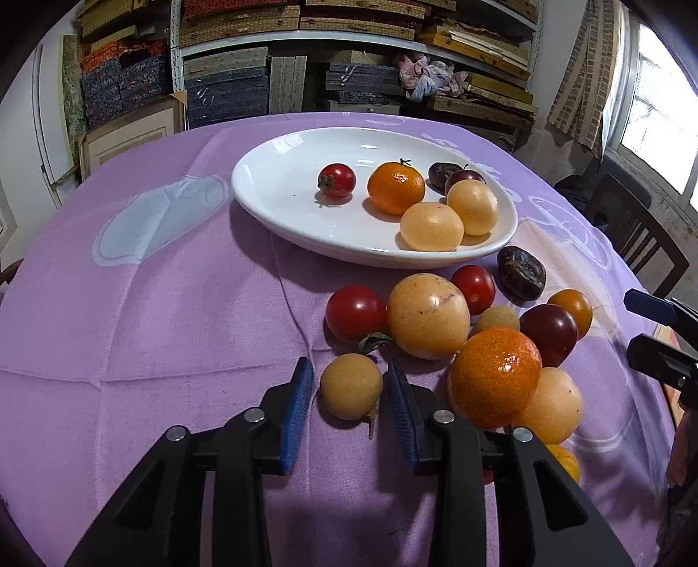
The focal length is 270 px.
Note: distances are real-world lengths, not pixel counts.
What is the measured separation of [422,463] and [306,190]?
23.1cm

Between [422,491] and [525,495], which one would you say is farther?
[422,491]

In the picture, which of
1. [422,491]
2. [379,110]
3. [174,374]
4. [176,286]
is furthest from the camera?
[379,110]

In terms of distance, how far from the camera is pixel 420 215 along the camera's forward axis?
0.168m

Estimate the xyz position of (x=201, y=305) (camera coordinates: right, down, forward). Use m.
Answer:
(-0.094, 0.005, 0.150)

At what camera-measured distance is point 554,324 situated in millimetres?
119

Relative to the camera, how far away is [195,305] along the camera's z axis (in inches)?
5.90

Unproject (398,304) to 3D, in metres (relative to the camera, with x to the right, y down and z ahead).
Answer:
(0.022, 0.003, 0.123)

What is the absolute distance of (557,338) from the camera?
0.386 feet

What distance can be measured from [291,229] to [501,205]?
194 mm

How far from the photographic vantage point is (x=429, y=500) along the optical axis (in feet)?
0.297

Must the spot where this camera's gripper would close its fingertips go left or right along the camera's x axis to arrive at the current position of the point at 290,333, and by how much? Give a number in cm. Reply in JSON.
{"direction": "left", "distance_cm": 3.3}

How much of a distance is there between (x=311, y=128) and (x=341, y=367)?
0.456 metres

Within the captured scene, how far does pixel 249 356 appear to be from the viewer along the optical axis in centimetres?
13.2

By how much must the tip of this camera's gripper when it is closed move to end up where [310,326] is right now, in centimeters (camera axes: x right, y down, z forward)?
(-2.2, -1.9, 1.6)

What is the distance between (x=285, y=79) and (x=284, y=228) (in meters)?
1.250

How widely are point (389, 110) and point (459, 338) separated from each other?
136.2cm

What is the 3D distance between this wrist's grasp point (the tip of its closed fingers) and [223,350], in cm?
6.9

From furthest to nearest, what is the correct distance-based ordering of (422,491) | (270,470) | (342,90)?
(342,90), (422,491), (270,470)

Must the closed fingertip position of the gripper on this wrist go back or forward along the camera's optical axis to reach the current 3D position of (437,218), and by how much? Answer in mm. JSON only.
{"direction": "forward", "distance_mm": 34}

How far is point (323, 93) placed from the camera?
105.0cm

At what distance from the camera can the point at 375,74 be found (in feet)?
3.091

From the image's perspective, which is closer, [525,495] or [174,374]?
[525,495]

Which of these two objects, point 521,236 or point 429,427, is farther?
point 521,236

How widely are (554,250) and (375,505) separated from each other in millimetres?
286

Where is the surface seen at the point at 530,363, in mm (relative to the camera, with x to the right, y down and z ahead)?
(74, 27, 91)

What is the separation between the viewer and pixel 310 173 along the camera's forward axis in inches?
10.10
